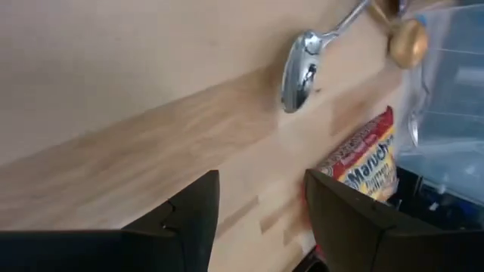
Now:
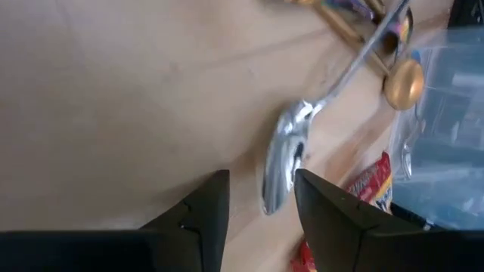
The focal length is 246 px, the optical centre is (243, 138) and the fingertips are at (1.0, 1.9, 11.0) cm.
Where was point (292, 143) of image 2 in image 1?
[307, 58]
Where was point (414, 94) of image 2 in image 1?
[417, 53]
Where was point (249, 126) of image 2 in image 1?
[267, 46]
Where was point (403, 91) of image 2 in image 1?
[407, 49]
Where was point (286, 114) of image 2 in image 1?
[302, 35]
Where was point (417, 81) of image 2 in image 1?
[421, 42]
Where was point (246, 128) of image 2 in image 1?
[265, 46]
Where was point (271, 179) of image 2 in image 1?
[289, 85]
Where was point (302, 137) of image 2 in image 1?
[315, 59]
